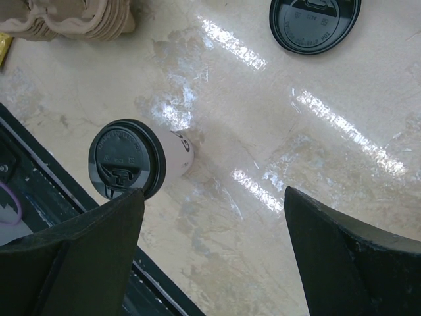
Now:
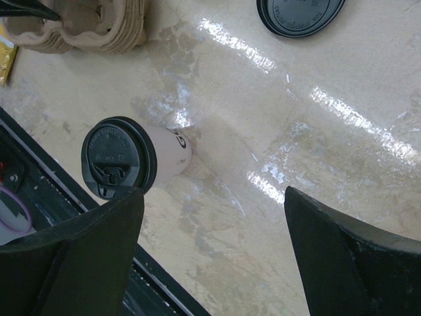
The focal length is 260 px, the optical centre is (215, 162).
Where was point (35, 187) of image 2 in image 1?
[27, 179]
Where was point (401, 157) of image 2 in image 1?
[393, 173]
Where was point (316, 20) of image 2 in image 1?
[324, 39]
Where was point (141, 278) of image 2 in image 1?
[135, 274]
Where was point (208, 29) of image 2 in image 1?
[218, 36]
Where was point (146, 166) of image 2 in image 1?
[155, 171]
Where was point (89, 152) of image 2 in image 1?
[97, 152]
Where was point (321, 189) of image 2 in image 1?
[318, 198]
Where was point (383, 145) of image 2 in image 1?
[378, 161]
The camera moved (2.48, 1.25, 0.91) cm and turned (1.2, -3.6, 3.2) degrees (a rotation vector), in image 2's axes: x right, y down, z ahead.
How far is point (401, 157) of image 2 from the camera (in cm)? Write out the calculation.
Match in image 1: (393, 173)
Lens distortion: small
Without the rotation = (393, 173) rotated by (-1.2, 3.6, -3.2) degrees = (419, 168)
Disparity in x = 419 − 401 = 18 px
Pixels from centre = 419 − 215 = 204 px
Depth = (focal length × move right − pixels from centre × move ahead) / disparity = (260 × 2.48 − 204 × 0.91) / 18 = (644.8 − 185.64) / 18 = 459.16 / 18 = 25.5 cm
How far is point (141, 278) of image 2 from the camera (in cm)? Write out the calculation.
Match in image 1: (135, 274)
Lens distortion: small
Without the rotation = (135, 274) rotated by (-1.2, 3.6, -3.2) degrees = (158, 282)
Disparity in x = 158 − 141 = 17 px
Pixels from centre = 158 − 215 = -57 px
Depth = (focal length × move right − pixels from centre × move ahead) / disparity = (260 × 2.48 − (-57) × 0.91) / 17 = (644.8 − (-51.87)) / 17 = 696.67 / 17 = 41.0 cm
